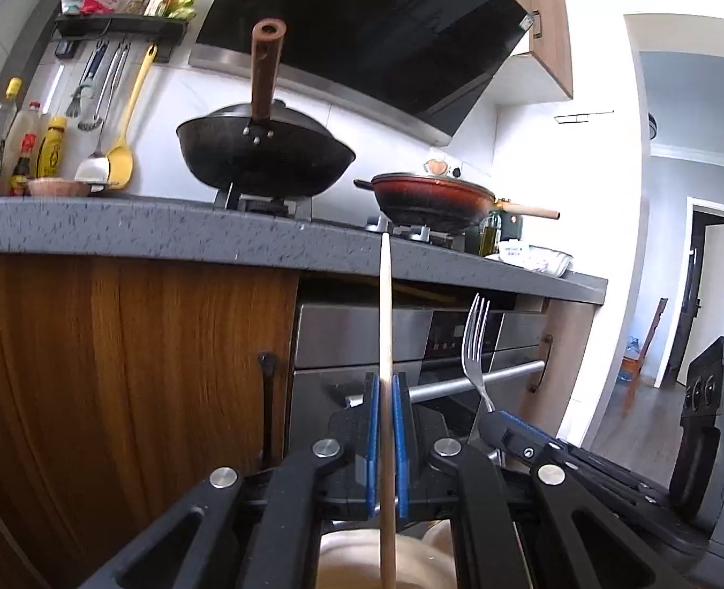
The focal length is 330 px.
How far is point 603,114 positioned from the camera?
2.785ft

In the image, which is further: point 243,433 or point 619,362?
point 619,362

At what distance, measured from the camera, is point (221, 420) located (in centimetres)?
32.3

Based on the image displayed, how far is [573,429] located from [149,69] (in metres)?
1.746

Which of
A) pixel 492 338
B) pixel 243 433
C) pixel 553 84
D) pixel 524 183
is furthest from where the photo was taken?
pixel 524 183

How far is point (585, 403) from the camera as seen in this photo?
926 millimetres

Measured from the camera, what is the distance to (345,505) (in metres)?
0.066

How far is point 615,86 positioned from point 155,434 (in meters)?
1.586

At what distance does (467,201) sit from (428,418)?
2.323 feet

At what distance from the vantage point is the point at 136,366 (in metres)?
0.262

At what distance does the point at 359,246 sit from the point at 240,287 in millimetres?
129

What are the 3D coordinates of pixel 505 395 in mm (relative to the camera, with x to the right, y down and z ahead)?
(315, 223, 656)

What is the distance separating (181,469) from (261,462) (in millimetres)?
103

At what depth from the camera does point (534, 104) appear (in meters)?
1.109

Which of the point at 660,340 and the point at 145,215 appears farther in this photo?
the point at 660,340

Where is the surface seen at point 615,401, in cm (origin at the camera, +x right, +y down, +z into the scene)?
(203.0, 85.0, 197.2)

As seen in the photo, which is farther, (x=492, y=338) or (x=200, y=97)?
(x=200, y=97)

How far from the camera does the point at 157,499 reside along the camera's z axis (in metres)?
0.286

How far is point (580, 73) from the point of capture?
90.1 cm

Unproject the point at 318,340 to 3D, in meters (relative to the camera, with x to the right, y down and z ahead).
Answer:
(-0.049, 0.052, 0.372)

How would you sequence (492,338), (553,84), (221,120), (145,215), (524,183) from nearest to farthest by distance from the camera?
(145,215) → (221,120) → (492,338) → (553,84) → (524,183)

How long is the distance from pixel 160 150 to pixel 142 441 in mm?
702

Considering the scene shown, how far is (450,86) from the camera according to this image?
906 millimetres
